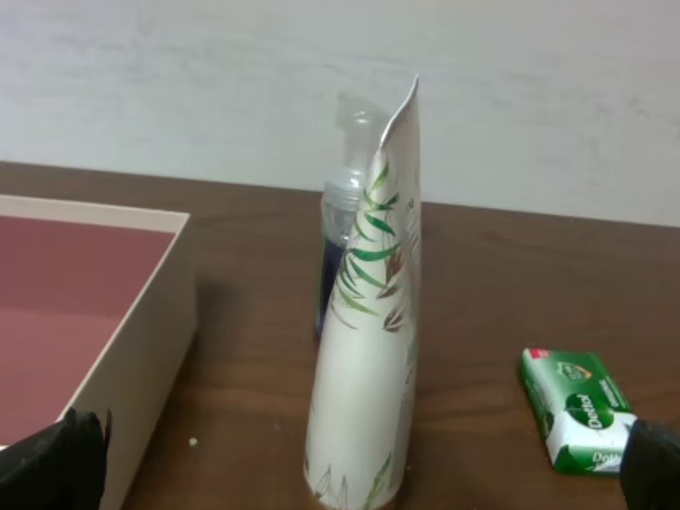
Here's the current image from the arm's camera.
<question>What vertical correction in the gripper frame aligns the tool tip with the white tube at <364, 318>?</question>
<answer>Go 1.2 in down.</answer>
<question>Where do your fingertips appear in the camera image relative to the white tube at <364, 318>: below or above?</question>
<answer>The fingertips appear below the white tube at <364, 318> in the camera image.</answer>
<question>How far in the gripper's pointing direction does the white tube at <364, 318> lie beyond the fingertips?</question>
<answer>4.0 in or so.</answer>
